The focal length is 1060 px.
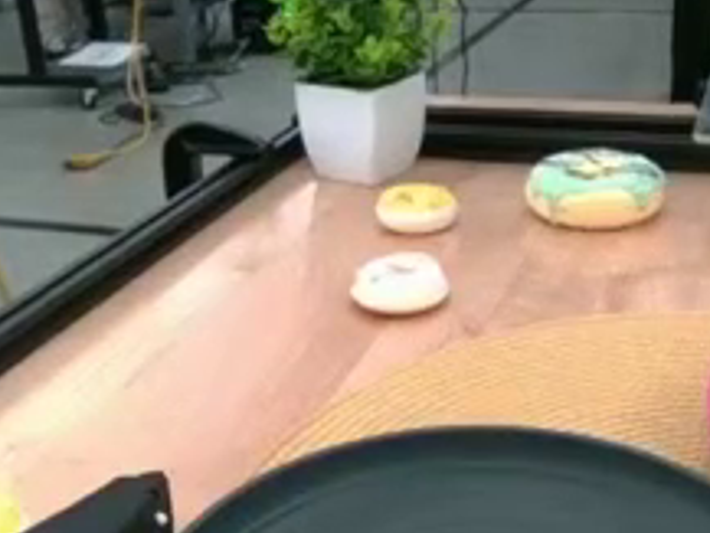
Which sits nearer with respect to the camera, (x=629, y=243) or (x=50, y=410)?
(x=50, y=410)

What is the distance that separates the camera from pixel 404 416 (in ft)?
1.44

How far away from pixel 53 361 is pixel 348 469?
21.0cm

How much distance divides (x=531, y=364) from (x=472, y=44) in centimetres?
433.2

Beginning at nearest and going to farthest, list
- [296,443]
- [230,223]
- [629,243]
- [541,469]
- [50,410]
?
[541,469]
[296,443]
[50,410]
[629,243]
[230,223]

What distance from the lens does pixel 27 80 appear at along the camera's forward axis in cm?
465.3

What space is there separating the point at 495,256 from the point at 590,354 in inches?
5.19

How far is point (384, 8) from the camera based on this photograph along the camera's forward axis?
2.201ft

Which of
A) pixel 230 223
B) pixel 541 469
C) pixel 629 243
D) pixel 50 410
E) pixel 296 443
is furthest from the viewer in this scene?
pixel 230 223

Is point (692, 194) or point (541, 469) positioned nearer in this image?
point (541, 469)

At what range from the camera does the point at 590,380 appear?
1.492 feet

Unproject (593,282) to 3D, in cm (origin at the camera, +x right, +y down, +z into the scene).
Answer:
(12.6, 0.9, 55.6)

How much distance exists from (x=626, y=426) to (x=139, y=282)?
0.29 metres

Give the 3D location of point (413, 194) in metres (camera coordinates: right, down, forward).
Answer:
(0.037, -0.044, 0.664)

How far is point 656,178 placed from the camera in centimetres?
63.6

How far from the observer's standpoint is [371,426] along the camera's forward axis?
43.6 cm

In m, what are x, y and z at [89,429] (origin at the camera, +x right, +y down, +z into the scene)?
(-0.113, 0.070, 0.452)

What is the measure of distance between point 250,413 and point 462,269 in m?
0.18

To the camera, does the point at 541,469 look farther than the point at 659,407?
No

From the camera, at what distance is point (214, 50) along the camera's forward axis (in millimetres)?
4982

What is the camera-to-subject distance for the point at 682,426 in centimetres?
41.5

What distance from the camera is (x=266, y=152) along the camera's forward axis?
747 mm

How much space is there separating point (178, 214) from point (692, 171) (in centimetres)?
34.1
